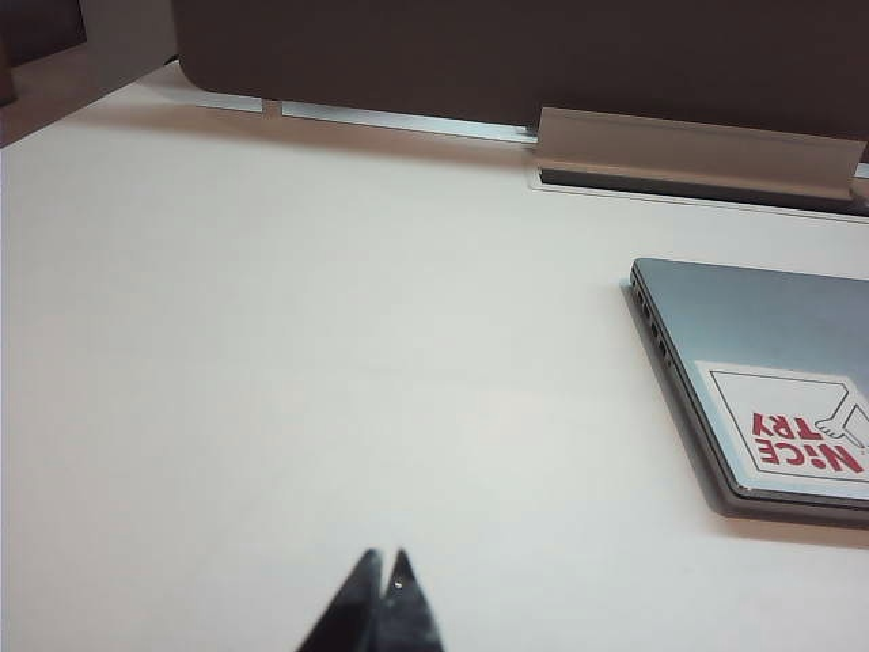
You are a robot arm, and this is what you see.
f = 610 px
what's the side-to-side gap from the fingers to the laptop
About 200 mm right, I think.
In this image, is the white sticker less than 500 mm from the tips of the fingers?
Yep.
